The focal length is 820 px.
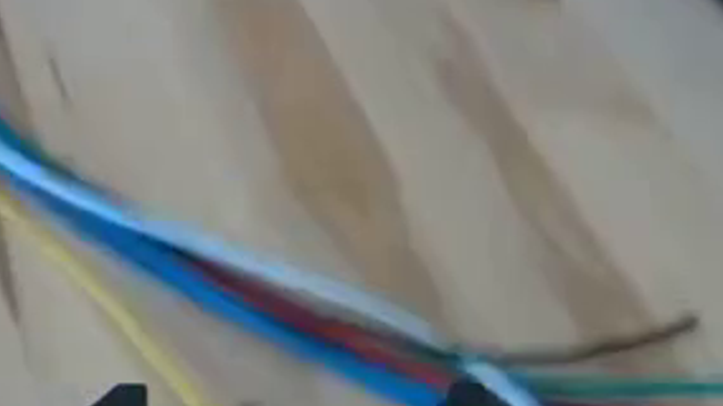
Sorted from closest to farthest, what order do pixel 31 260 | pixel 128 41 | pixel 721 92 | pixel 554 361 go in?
pixel 31 260, pixel 554 361, pixel 128 41, pixel 721 92

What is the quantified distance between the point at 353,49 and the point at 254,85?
3.5 cm

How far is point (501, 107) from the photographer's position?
255 millimetres

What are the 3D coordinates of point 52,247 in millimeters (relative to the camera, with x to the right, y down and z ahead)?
(-75, 10, 191)

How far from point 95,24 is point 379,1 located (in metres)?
0.09

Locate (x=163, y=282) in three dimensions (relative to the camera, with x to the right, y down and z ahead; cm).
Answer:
(-4.8, 1.9, 19.4)

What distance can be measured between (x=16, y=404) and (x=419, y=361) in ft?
0.31

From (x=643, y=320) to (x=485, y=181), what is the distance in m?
0.05

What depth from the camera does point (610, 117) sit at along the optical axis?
0.863ft

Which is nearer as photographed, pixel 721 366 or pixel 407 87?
pixel 721 366

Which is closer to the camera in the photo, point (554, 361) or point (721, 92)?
point (554, 361)

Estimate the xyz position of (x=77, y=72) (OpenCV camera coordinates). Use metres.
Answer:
(-0.080, -0.037, 0.224)

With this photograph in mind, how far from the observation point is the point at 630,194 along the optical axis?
0.812ft

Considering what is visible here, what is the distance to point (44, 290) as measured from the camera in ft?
0.60

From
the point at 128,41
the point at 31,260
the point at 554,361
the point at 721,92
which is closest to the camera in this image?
the point at 31,260

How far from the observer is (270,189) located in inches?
8.57

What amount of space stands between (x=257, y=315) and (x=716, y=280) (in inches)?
4.93

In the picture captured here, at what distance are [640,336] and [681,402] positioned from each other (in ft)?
0.06

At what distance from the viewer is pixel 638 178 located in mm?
252

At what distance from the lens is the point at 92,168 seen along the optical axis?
20.7 centimetres

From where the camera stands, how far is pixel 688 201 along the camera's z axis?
0.825 feet

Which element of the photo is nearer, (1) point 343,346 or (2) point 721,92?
(1) point 343,346

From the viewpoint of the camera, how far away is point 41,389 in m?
0.17
